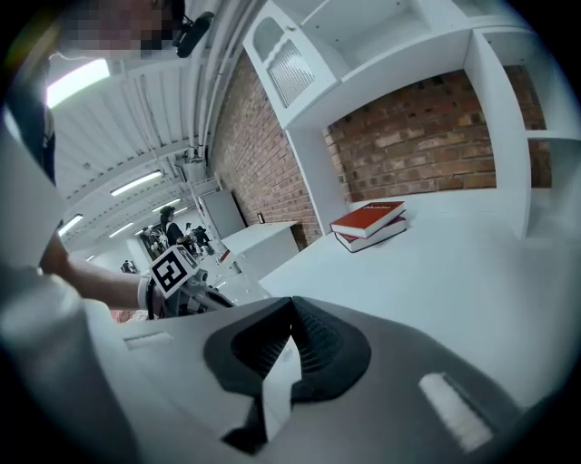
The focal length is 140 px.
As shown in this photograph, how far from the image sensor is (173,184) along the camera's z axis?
293.3cm

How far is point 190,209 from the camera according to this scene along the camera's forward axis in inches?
152.31

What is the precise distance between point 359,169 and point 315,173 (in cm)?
25.5

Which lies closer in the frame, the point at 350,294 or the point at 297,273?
the point at 350,294

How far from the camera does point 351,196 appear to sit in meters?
0.74

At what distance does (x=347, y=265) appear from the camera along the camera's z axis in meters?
0.36

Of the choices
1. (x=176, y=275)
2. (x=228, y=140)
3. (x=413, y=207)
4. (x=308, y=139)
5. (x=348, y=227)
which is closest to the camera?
(x=176, y=275)

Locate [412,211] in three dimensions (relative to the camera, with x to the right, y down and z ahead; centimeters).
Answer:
(49.1, -6.3, 45.8)

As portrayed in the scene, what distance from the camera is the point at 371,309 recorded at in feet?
0.69

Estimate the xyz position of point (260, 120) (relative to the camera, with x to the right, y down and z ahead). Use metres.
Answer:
(-0.285, -0.916, 0.996)

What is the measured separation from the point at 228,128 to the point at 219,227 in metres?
1.48

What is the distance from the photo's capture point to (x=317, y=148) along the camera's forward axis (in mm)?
594

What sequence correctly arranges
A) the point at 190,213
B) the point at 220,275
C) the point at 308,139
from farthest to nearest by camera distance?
the point at 190,213, the point at 220,275, the point at 308,139

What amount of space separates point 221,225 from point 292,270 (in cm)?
201.8

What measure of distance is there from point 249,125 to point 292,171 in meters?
0.72

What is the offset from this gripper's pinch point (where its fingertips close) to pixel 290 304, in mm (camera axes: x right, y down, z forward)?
(5, 8, -9)

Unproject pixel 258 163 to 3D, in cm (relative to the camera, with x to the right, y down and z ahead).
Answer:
(-35.4, -64.5, 130.3)

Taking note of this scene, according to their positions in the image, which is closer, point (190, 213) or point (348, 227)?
point (348, 227)

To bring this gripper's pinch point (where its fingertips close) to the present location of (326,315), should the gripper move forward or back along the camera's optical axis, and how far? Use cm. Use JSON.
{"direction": "back", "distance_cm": 3.2}

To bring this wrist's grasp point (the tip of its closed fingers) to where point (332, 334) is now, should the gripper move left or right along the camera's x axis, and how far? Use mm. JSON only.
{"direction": "right", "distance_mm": 28}

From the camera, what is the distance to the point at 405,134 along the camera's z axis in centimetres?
40.5

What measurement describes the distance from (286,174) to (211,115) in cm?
154.4

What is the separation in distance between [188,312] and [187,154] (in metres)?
3.49

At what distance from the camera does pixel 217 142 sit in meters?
1.90

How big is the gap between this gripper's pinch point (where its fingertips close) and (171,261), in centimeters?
19.6

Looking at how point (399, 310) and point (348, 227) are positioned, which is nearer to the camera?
point (399, 310)

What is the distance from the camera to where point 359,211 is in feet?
1.65
